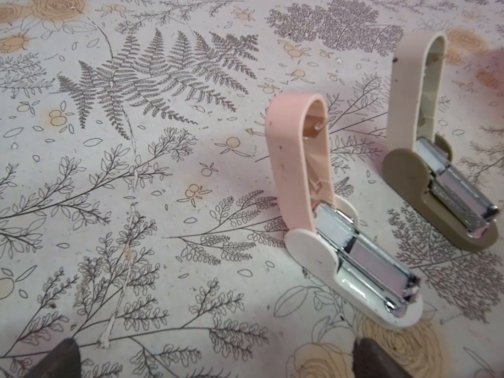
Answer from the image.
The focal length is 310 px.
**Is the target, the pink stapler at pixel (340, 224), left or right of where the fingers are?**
right

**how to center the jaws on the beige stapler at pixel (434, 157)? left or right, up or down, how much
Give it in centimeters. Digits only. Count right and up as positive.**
[12, 2]

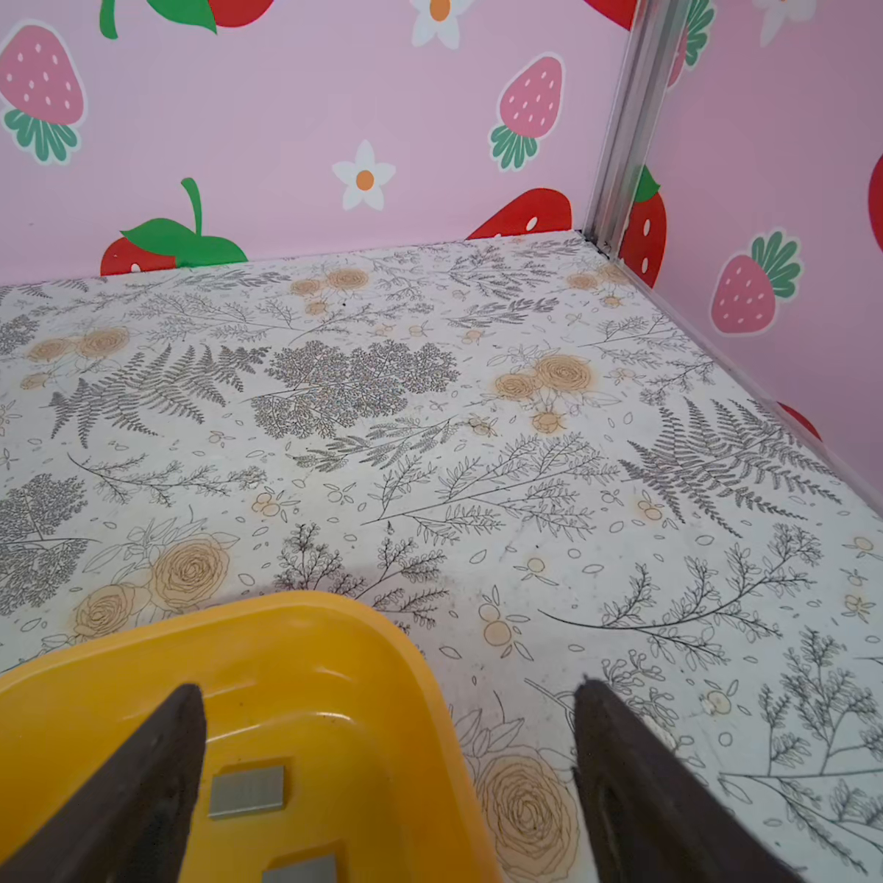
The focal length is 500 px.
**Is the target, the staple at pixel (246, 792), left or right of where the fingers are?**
left

